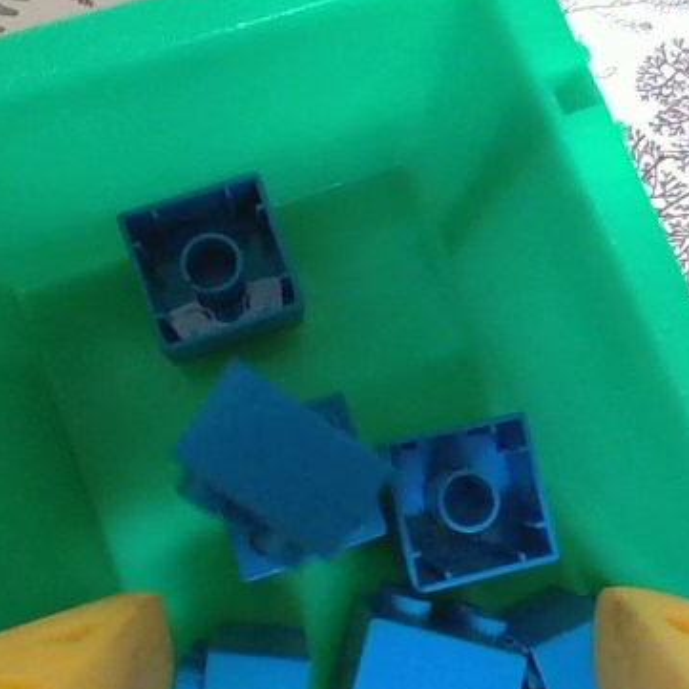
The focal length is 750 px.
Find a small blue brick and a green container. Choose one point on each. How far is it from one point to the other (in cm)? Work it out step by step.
Small blue brick: at (472, 521), depth ~ 15.5 cm
Green container: at (396, 75), depth ~ 13.9 cm
Gap in the image plane ~ 8.9 cm
Depth gap = 15.5 - 13.9 = 1.6 cm
Straight-line distance = sqrt(gap in the image plane**2 + depth gap**2) = sqrt(8.9**2 + 1.6**2) = 9.0 cm
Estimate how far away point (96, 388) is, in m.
0.171
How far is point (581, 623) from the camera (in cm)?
14.5
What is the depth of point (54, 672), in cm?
7.0
